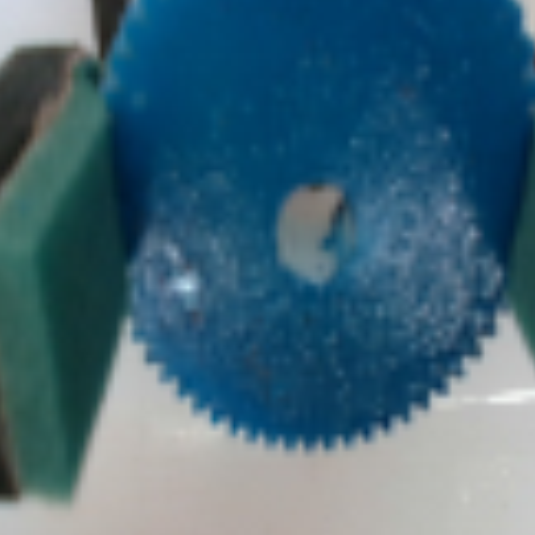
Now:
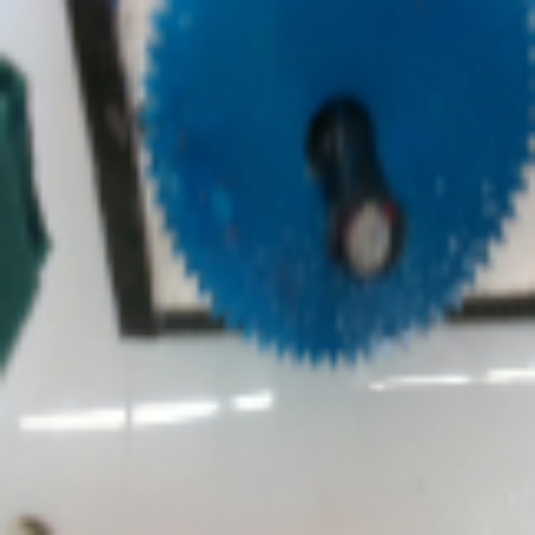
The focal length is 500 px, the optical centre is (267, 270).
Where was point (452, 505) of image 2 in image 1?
[463, 482]
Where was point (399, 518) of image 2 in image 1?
[410, 499]
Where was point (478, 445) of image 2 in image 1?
[488, 417]
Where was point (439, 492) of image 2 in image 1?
[450, 468]
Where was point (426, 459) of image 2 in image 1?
[435, 433]
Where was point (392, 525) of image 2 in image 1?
[403, 506]
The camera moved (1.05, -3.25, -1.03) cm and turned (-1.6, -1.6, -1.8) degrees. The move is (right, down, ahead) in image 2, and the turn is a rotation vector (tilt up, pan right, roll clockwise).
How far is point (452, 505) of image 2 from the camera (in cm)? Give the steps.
Match in image 1: (463, 482)
Lens distortion: too large to triangulate
Depth by eye ≈ 42.3 cm
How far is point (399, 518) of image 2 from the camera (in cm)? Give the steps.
Match in image 1: (410, 499)
Lens distortion: too large to triangulate
Depth by eye ≈ 42.7 cm
